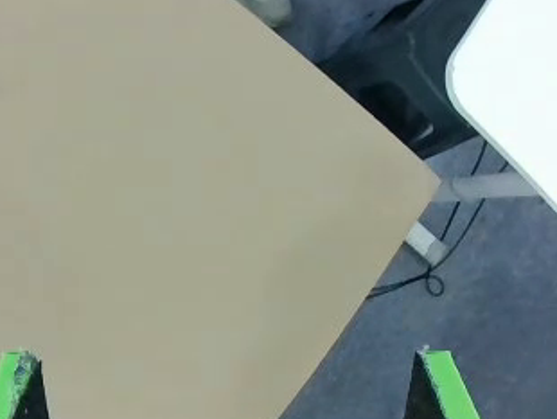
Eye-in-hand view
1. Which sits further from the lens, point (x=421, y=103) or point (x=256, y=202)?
point (x=421, y=103)
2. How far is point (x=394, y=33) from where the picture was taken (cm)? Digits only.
129.7
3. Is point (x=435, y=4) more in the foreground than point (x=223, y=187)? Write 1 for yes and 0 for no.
0
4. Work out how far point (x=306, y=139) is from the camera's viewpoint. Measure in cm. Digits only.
67.5
